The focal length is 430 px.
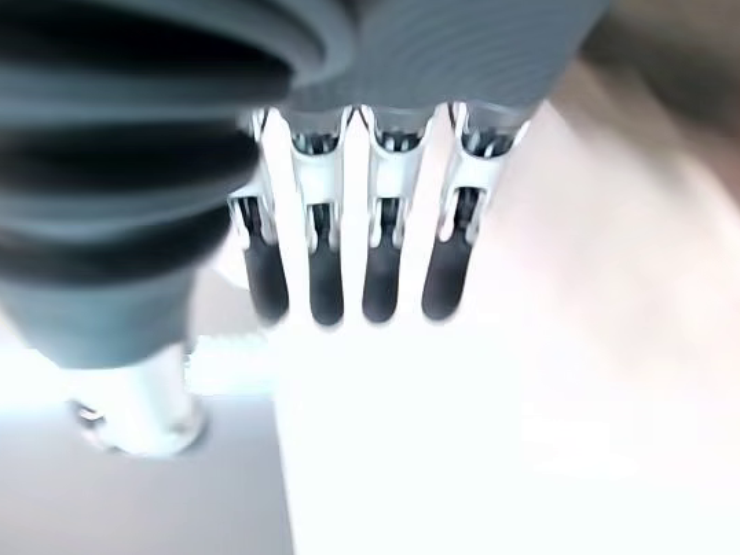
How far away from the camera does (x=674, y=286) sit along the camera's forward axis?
233 mm

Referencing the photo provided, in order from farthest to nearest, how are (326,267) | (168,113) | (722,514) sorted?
(722,514) > (326,267) > (168,113)

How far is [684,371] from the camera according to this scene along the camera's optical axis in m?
0.224

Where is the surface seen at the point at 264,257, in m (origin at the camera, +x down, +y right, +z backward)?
(-0.006, -0.034, -0.138)

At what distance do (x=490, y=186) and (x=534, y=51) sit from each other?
0.050 meters

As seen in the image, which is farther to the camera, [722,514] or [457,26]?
[722,514]

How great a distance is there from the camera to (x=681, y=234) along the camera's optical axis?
0.238 m

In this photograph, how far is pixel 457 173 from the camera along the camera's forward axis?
0.120 meters

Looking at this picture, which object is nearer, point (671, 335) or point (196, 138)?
point (196, 138)

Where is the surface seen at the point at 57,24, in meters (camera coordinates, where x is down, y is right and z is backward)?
(-0.026, -0.032, -0.044)

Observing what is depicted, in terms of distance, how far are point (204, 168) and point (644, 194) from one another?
0.821 ft

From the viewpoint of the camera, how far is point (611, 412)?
0.778ft

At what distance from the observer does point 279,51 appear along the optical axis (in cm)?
5.8

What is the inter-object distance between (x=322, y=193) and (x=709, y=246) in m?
0.209

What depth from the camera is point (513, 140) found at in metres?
0.109

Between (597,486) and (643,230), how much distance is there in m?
0.138

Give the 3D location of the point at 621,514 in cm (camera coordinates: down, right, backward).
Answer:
(12.3, 12.9, -23.1)

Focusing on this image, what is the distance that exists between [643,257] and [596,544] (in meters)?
0.154

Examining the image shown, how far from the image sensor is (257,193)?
0.133 meters

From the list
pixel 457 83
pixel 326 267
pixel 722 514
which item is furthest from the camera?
pixel 722 514

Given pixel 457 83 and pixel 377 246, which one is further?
pixel 377 246

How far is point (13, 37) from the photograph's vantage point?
0.139ft

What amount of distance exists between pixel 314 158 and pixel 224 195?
47 mm
